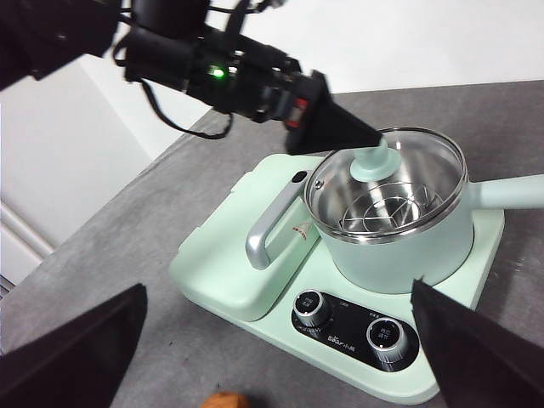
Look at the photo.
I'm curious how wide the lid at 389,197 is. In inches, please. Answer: Approximately 3.4 inches.
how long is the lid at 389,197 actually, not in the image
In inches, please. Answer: Around 6.0 inches, longest side.
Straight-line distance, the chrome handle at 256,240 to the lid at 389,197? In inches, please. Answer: Straight line: 6.1 inches.
